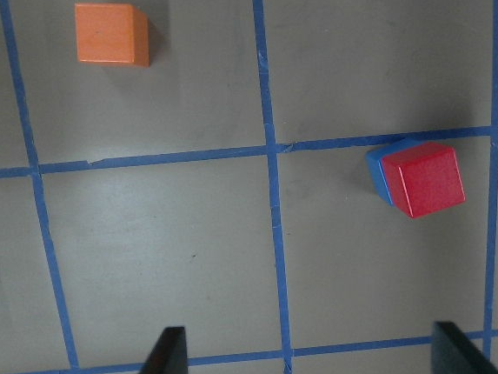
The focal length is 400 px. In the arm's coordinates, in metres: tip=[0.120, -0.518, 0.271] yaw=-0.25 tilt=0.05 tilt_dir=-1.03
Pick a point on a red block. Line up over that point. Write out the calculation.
Red block: at (422, 174)
Going straight down, the gripper lands at: (279, 204)
Offset right in the picture ≈ 0.115 m
Offset up in the picture ≈ 0.040 m
Picture right, in the arm's axes = (cos(yaw), sin(yaw)) = (cos(-0.25), sin(-0.25)) = (0.969, -0.247)
Picture up, in the arm's axes = (-sin(yaw), cos(yaw)) = (0.247, 0.969)
Move = offset right × picture right + offset up × picture up = 0.115 × (0.969, -0.247) + 0.040 × (0.247, 0.969) = (0.121, 0.010) m
Target = tip + move = (0.120, -0.518) + (0.121, 0.010) = (0.241, -0.508) m
Length of the move = √(0.121² + 0.010²) = 0.121 m
Lined up before moving (within 0.02 m)? 0.121 ≥ 0.02, so no
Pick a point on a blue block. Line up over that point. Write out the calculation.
Blue block: at (374, 156)
Going straight down, the gripper lands at: (279, 204)
Offset right in the picture ≈ 0.093 m
Offset up in the picture ≈ 0.049 m
Picture right, in the arm's axes = (cos(yaw), sin(yaw)) = (cos(-0.25), sin(-0.25)) = (0.969, -0.247)
Picture up, in the arm's axes = (-sin(yaw), cos(yaw)) = (0.247, 0.969)
Move = offset right × picture right + offset up × picture up = 0.093 × (0.969, -0.247) + 0.049 × (0.247, 0.969) = (0.102, 0.025) m
Target = tip + move = (0.120, -0.518) + (0.102, 0.025) = (0.222, -0.493) m
Length of the move = √(0.102² + 0.025²) = 0.105 m
Lined up before moving (within 0.02 m)? 0.105 ≥ 0.02, so no
